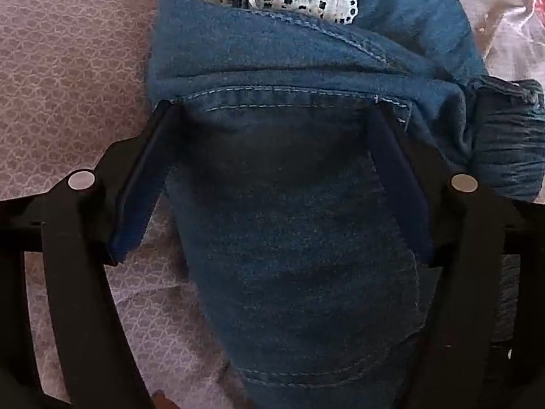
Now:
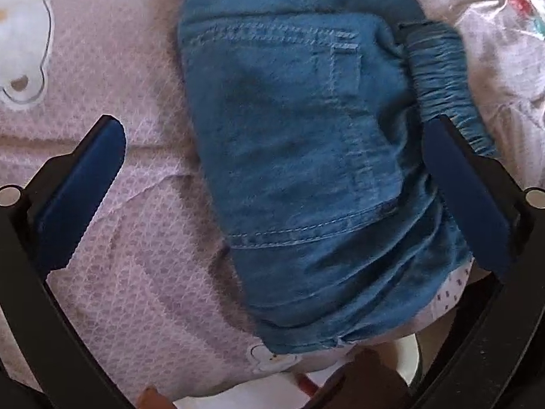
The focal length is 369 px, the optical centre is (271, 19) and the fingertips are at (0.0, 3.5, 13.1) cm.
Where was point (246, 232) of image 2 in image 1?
[265, 369]
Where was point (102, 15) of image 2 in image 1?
[41, 29]
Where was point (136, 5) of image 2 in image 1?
[91, 10]
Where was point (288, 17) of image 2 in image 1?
[319, 76]
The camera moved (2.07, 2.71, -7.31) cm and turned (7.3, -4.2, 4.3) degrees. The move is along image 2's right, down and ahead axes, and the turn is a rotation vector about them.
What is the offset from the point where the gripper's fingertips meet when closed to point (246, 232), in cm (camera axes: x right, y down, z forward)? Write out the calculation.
Match in image 1: (265, 369)
Lens distortion: too large to triangulate
Depth by eye ≈ 12.9 cm
Right of the camera ≈ -1.0 cm
Down from the camera ≈ 8.4 cm
Offset = (right, down, depth) - fingertips = (-1.0, 8.4, 12.9) - (0.0, 3.5, 13.1) = (-1.0, 4.9, -0.2) cm
If I closed now, would that point be between the fingertips? no
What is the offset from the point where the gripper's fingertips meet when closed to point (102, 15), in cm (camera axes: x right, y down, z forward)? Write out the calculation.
Match in image 1: (41, 29)
Lens distortion: noticeable, but triangulation still works here
Without the rotation = (41, 29) rotated by (-7.3, 4.2, -4.3) degrees = (77, 91)
Shift in y = 91 - 15 = 76 px
Pixels from centre = 91 - 19 = 72 px
Depth = (focal length · move down - pixels from centre · move ahead) / shift = (369 · 2.71 - 72 · (-7.31)) / 76 = (999.99 - (-526.32)) / 76 = 1526.31 / 76 = 20.1 cm
Right of the camera ≈ -9.9 cm
Down from the camera ≈ -0.3 cm
Offset = (right, down, depth) - fingertips = (-9.9, -0.3, 20.1) - (0.0, 3.5, 13.1) = (-9.9, -3.8, 7.0) cm
If I closed now, would that point be between the fingertips? no
